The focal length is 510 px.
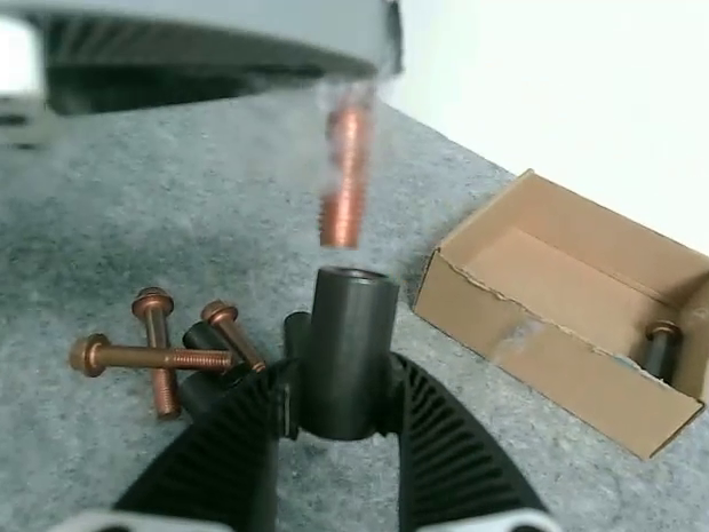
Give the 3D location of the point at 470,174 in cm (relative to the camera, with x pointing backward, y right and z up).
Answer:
(-47.1, 10.7, 8.4)

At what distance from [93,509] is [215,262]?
0.153 meters

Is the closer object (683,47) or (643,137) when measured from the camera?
(683,47)

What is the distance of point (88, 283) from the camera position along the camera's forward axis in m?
0.287

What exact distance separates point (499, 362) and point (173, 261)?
0.200 meters

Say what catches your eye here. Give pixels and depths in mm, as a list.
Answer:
- black sleeve [347,365]: 112 mm

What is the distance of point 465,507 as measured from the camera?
0.263 feet

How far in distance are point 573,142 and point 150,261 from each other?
35.5 cm

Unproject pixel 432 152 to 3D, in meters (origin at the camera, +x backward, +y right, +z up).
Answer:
(-0.492, 0.075, 0.108)

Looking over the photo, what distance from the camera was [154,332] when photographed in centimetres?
25.8

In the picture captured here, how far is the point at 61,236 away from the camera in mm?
312

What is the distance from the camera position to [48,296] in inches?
10.82

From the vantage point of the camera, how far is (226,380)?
248 millimetres

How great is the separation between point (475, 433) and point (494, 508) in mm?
17

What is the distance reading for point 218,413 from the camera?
99 mm

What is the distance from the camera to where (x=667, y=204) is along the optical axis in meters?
0.412

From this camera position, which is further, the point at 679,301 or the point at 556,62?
the point at 556,62
